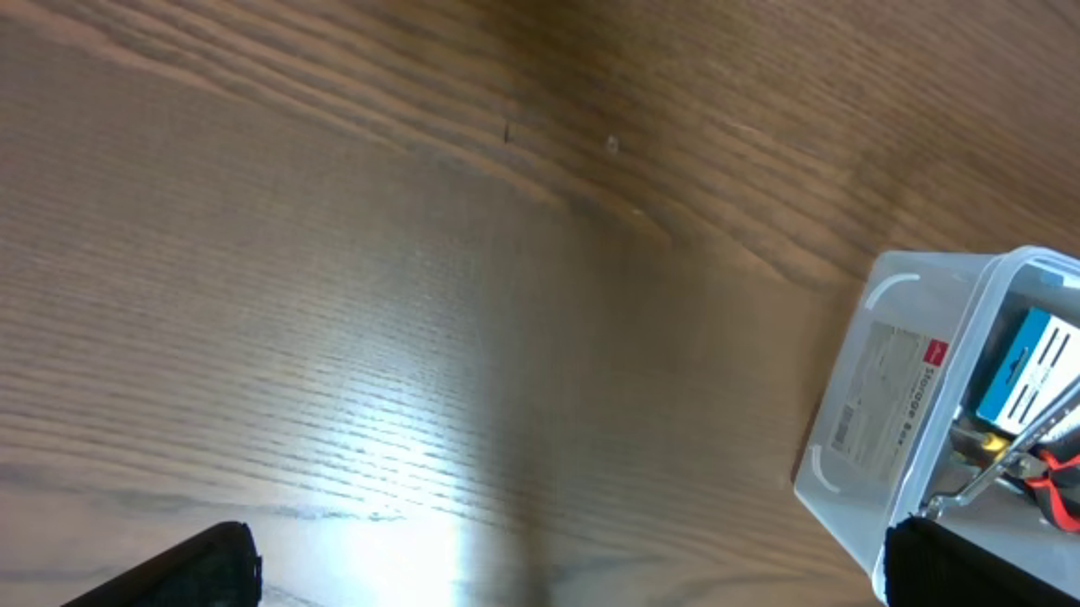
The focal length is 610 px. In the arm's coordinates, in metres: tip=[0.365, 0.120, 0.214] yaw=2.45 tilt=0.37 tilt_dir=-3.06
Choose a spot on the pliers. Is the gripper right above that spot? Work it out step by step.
Pliers: at (1049, 474)
Where the gripper would land: (480, 314)
Error right in the picture ≈ 0.366 m
Error up in the picture ≈ -0.115 m
Picture right, in the arm's axes = (cos(yaw), sin(yaw)) = (cos(2.45), sin(2.45)) = (-0.770, 0.638)
Picture up, in the arm's axes = (-sin(yaw), cos(yaw)) = (-0.638, -0.770)
Move = error right · picture right + error up · picture up = 0.366 · (-0.770, 0.638) + (-0.115) · (-0.638, -0.770) = (-0.208, 0.322) m
Target = tip + move = (0.365, 0.120) + (-0.208, 0.322) = (0.157, 0.442) m
Distance to move = √((-0.208)² + 0.322²) = 0.383 m
Lined up (within 0.02 m)? 0.383 ≥ 0.02, so no
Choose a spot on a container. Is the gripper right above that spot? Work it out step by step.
Container: at (941, 305)
Where the gripper would land: (480, 314)
Error right in the picture ≈ 0.219 m
Error up in the picture ≈ 0.009 m
Picture right, in the arm's axes = (cos(yaw), sin(yaw)) = (cos(2.45), sin(2.45)) = (-0.770, 0.638)
Picture up, in the arm's axes = (-sin(yaw), cos(yaw)) = (-0.638, -0.770)
Move = error right · picture right + error up · picture up = 0.219 · (-0.770, 0.638) + 0.009 · (-0.638, -0.770) = (-0.174, 0.133) m
Target = tip + move = (0.365, 0.120) + (-0.174, 0.133) = (0.191, 0.253) m
Distance to move = √((-0.174)² + 0.133²) = 0.219 m
Lined up (within 0.02 m)? 0.219 ≥ 0.02, so no
